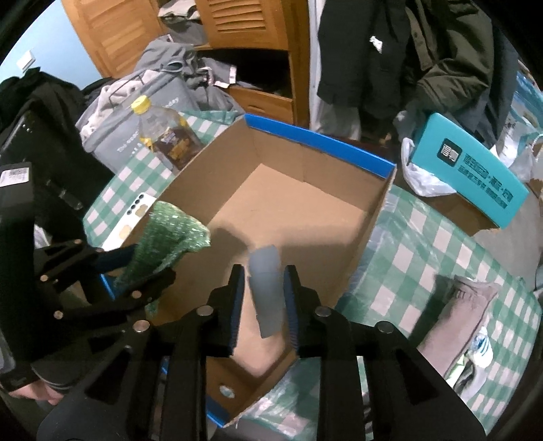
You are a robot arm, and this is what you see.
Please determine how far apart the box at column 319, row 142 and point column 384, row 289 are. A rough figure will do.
It's about 21 centimeters.
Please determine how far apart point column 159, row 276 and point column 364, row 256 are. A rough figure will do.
It's about 24 centimeters.
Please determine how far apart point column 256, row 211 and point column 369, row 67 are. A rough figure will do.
It's about 44 centimeters.
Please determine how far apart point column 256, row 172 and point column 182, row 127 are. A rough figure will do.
It's about 15 centimeters.
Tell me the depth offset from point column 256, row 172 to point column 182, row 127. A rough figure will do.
Looks like -7 centimeters.
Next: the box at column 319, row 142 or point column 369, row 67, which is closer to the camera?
Going with the box at column 319, row 142.
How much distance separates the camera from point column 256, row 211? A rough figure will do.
Estimated at 33 centimeters.
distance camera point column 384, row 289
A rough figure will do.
Point column 384, row 289 sits about 24 centimeters away.
